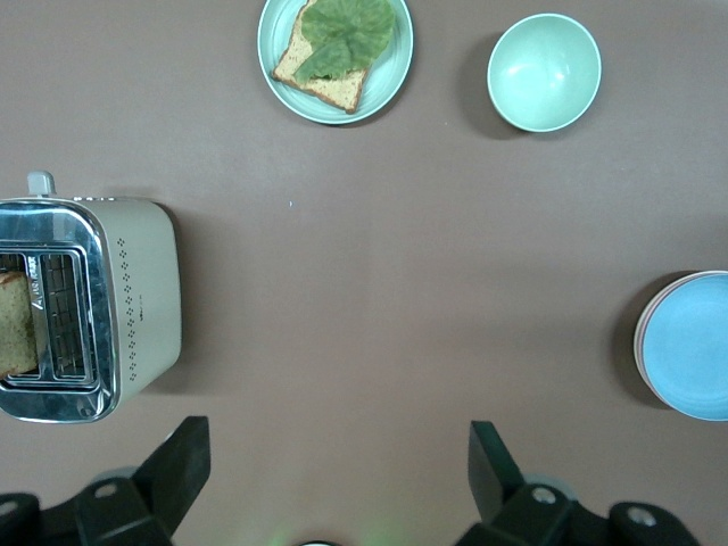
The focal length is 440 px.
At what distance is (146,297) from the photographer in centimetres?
53.2

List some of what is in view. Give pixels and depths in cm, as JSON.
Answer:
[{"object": "blue dish", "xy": [687, 346], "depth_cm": 60.4}]

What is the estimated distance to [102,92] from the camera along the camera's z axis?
597mm

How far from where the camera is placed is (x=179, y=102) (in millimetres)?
595

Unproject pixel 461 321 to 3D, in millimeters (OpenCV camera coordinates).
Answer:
(134, 62, 630)

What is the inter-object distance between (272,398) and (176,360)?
15.4cm

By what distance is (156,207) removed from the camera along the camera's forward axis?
0.591 m

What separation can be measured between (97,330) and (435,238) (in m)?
0.424

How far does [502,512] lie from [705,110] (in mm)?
680

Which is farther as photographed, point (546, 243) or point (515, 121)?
point (546, 243)

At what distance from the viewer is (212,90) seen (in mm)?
591

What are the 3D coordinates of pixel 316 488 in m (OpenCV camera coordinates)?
(-0.079, 0.328, 0.683)

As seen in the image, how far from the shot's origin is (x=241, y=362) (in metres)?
0.653

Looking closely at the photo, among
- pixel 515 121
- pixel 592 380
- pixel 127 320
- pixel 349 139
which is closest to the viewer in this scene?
pixel 127 320

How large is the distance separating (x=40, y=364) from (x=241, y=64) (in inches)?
17.26

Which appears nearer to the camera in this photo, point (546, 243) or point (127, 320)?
point (127, 320)

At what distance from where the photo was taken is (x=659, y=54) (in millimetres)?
562

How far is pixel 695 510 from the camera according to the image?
660mm
